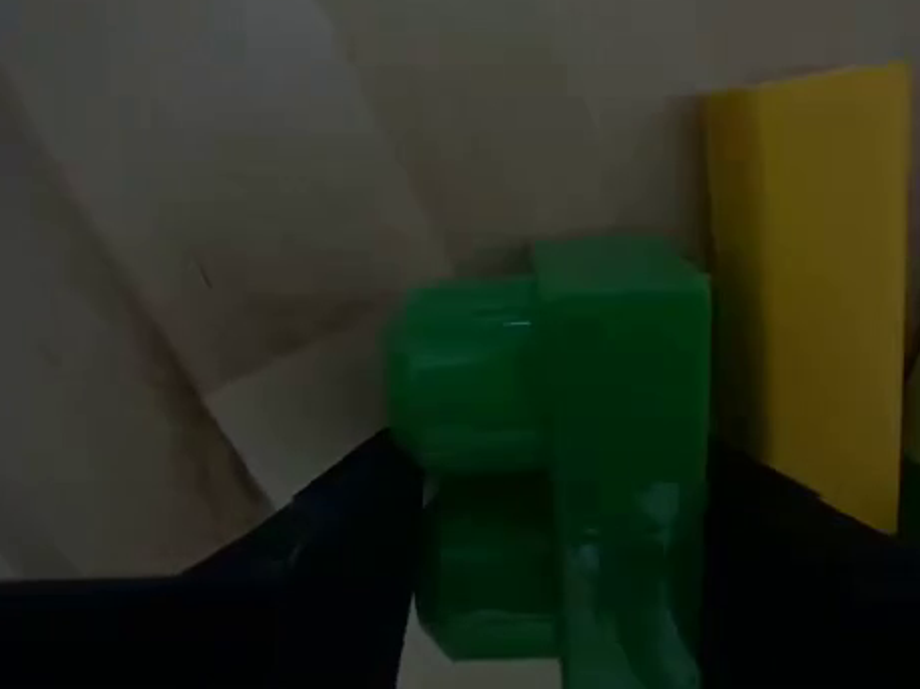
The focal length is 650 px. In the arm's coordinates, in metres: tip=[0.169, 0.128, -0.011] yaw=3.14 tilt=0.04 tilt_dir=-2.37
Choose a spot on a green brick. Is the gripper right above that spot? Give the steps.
Green brick: pixel (562, 439)
Spot straight below the gripper: (539, 442)
Offset right in the image: about -0.001 m
Offset up in the image: about 0.016 m
Image right, in the arm's axes = (cos(yaw), sin(yaw)) = (cos(3.14), sin(3.14)) = (-1.000, 0.002)
Image up, in the arm's axes = (-sin(yaw), cos(yaw)) = (-0.002, -1.000)
Move = offset right * image right + offset up * image up = -0.001 * (-1.000, 0.002) + 0.016 * (-0.002, -1.000) = (0.001, -0.016) m
Target = tip + move = (0.169, 0.128) + (0.001, -0.016) = (0.170, 0.112) m
Length of the move = sqrt(0.001^2 + (-0.016)^2) = 0.016 m
Lined up (within 0.02 m)? 0.016 < 0.02, so yes
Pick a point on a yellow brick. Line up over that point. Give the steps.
Yellow brick: pixel (808, 287)
Spot straight below the gripper: (539, 442)
Offset right in the image: about 0.034 m
Offset up in the image: about 0.031 m
Image right, in the arm's axes = (cos(yaw), sin(yaw)) = (cos(3.14), sin(3.14)) = (-1.000, 0.002)
Image up, in the arm's axes = (-sin(yaw), cos(yaw)) = (-0.002, -1.000)
Move = offset right * image right + offset up * image up = 0.034 * (-1.000, 0.002) + 0.031 * (-0.002, -1.000) = (-0.034, -0.031) m
Target = tip + move = (0.169, 0.128) + (-0.034, -0.031) = (0.135, 0.097) m
Length of the move = sqrt((-0.034)^2 + (-0.031)^2) = 0.046 m
Lined up before moving (within 0.02 m)? 0.046 >= 0.02, so no
